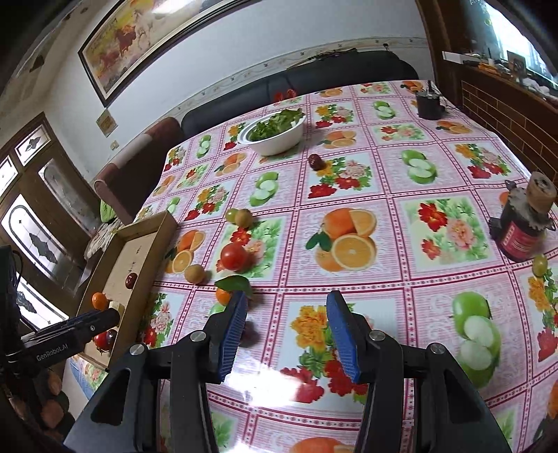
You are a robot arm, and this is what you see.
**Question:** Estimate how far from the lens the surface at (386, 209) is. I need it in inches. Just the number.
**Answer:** 9

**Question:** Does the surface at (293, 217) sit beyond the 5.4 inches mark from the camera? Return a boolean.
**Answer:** true

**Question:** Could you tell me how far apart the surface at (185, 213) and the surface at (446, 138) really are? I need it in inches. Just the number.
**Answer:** 20

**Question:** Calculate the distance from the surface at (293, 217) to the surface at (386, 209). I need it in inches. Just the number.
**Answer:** 5

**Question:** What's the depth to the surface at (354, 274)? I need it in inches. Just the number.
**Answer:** 8

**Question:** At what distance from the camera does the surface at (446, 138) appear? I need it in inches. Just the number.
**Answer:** 10

